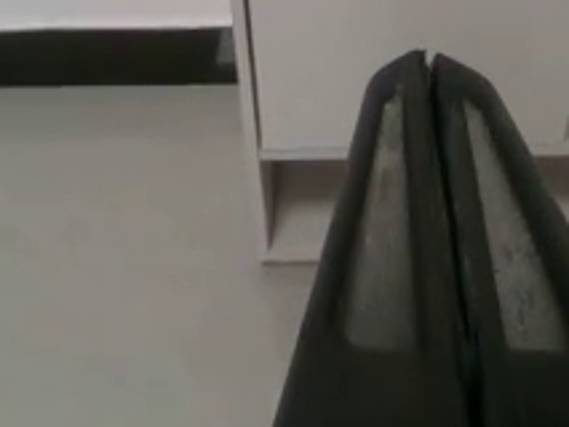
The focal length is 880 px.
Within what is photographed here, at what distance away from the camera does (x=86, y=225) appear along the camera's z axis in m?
0.927

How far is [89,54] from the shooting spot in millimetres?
1039

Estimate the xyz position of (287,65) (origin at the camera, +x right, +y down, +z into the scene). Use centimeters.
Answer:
(0.2, -11.8, 68.4)

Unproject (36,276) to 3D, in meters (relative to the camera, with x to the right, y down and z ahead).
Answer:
(-0.243, 0.059, 0.888)

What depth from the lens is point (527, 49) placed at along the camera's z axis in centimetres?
67.5

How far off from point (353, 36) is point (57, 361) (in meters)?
0.406

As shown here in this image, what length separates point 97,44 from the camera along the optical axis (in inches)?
40.41

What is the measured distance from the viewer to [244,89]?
694 millimetres

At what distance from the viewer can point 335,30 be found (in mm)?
659

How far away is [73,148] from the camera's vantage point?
3.278ft

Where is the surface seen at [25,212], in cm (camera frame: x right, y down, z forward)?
(-27.0, -0.4, 94.2)

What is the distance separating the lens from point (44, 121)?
3.380 ft

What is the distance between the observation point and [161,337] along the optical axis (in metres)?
0.835
